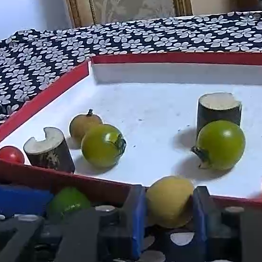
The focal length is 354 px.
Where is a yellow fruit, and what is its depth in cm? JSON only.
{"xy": [170, 200], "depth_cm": 13.9}
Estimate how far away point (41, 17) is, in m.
1.12
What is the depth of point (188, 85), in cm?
38.2
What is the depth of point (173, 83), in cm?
38.9
